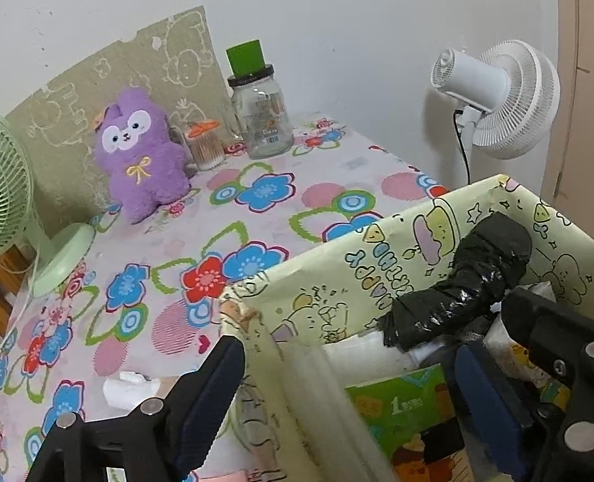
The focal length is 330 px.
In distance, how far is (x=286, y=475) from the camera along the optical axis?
9.9 cm

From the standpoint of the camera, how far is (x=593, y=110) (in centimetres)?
66.7

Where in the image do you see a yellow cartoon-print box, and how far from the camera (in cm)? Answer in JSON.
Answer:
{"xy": [397, 222], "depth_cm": 17.8}

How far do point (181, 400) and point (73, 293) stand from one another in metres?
0.44

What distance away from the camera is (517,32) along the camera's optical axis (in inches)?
25.99

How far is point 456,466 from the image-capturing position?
4.53 inches

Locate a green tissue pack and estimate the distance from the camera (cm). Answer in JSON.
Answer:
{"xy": [413, 429], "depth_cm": 13.0}

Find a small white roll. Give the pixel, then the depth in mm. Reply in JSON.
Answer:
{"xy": [131, 387], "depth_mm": 238}

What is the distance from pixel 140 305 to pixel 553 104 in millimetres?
759

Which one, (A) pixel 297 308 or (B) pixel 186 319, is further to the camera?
(B) pixel 186 319

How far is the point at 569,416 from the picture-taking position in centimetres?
3.9

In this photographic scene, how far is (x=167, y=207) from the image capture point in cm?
49.4

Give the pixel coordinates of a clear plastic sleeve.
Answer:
(344, 429)

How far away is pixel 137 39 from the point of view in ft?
1.48

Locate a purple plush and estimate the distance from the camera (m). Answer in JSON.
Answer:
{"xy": [142, 159], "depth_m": 0.458}

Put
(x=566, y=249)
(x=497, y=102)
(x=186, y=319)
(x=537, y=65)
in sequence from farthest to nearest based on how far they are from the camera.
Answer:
1. (x=497, y=102)
2. (x=537, y=65)
3. (x=186, y=319)
4. (x=566, y=249)

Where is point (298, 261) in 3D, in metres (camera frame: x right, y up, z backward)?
(0.001, -0.011, -0.173)

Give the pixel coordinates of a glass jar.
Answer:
(259, 110)

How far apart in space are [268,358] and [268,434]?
2.42 inches

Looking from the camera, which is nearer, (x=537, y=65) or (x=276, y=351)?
(x=276, y=351)

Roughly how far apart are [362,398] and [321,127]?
0.51 meters

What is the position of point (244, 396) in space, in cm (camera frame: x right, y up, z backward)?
(-2.3, -6.2, -12.2)

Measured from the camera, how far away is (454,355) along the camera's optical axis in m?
0.16
